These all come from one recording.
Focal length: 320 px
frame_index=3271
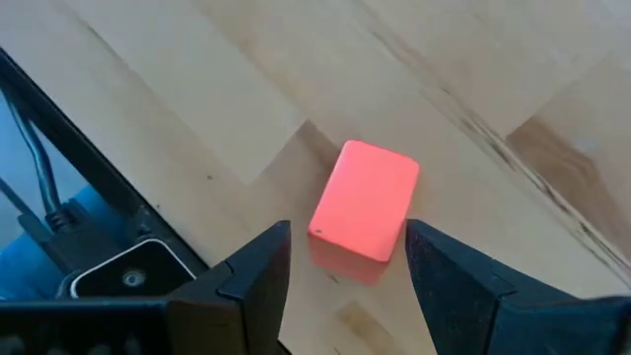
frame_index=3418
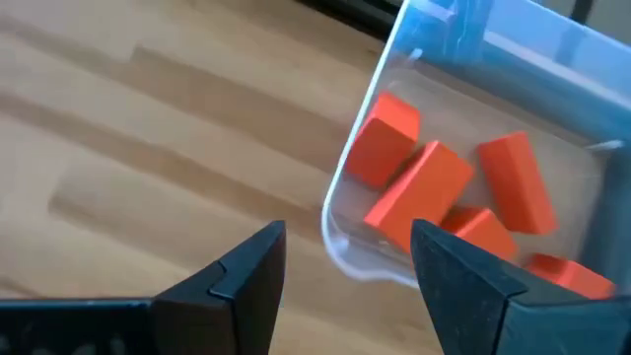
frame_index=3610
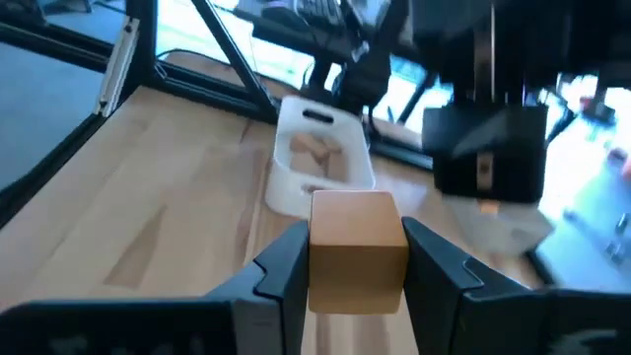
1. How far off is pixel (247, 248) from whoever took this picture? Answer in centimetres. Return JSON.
{"result_cm": 38.5}
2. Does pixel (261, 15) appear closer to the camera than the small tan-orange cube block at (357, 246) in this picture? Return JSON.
{"result": false}
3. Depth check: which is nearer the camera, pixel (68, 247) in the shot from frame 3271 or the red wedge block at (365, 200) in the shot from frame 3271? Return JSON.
{"result": "red wedge block at (365, 200) in the shot from frame 3271"}
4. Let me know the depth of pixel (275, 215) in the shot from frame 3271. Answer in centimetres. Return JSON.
{"result_cm": 14.5}
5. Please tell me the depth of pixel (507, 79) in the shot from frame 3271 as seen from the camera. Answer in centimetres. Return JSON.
{"result_cm": 10.4}
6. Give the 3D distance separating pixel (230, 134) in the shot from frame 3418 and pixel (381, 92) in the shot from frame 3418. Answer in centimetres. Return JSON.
{"result_cm": 10.3}
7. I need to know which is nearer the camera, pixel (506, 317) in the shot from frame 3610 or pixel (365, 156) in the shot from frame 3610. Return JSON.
{"result": "pixel (506, 317) in the shot from frame 3610"}
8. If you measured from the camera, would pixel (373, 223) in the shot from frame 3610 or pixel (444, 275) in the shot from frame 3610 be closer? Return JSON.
{"result": "pixel (444, 275) in the shot from frame 3610"}
